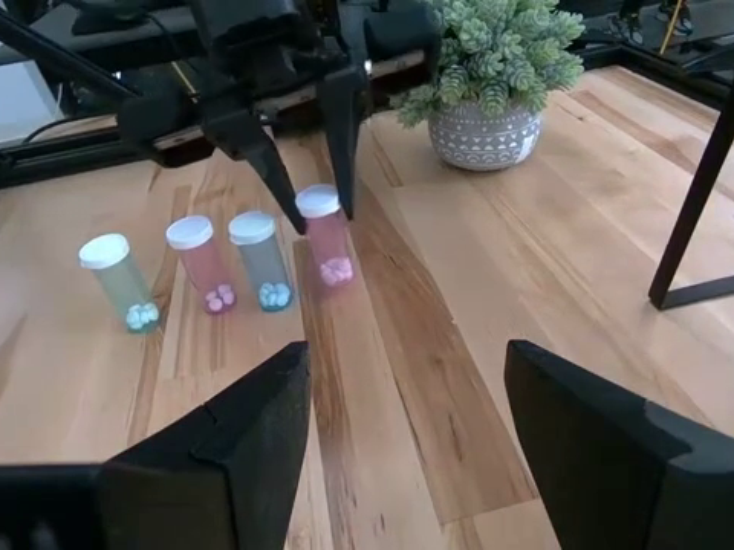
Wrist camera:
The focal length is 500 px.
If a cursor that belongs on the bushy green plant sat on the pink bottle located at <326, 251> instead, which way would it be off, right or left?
left

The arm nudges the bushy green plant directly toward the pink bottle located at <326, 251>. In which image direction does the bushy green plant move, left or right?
left

